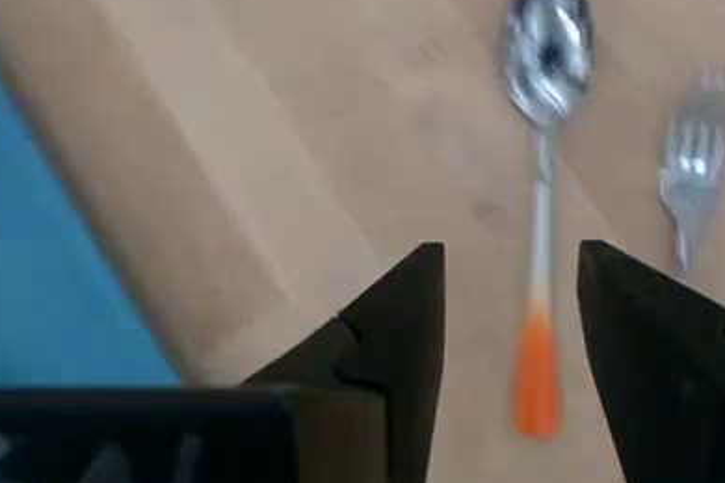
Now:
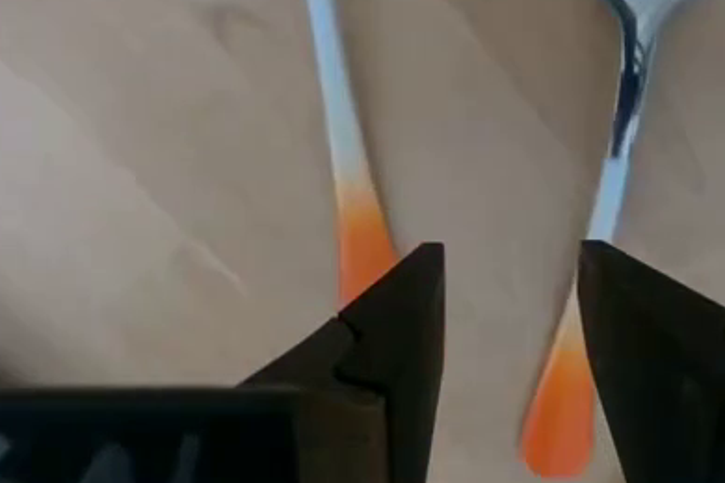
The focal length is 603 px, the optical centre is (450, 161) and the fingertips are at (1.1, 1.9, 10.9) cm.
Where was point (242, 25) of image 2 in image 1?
[495, 213]
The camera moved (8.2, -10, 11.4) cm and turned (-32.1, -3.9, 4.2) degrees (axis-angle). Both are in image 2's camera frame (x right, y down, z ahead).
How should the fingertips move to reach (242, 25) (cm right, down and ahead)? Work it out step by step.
Same point in image 1: (495, 213)
Lens distortion: small
With the camera's turn undone = (495, 213) rotated by (32.1, 3.9, -4.2) degrees = (536, -155)
Disparity in x = 536 - 242 = 294 px
Pixels from centre = 536 - 450 = 86 px
Depth = (focal length · move right - pixels from centre · move ahead) / disparity = (603 · 8.2 - 86 · 11.4) / 294 = (4944.6 - 980.4) / 294 = 3964.2 / 294 = 13.5 cm
Right of the camera = (x - centre x) · depth / focal length = (242 - 450) · 13.5 / 603 = -4.7 cm
Down from the camera = (y - centre y) · depth / focal length = (25 - 161) · 13.5 / 603 = -3.0 cm
Offset = (right, down, depth) - fingertips = (-4.7, -3.0, 13.5) - (1.1, 1.9, 10.9) = (-5.8, -4.9, 2.6) cm
Between the fingers? no
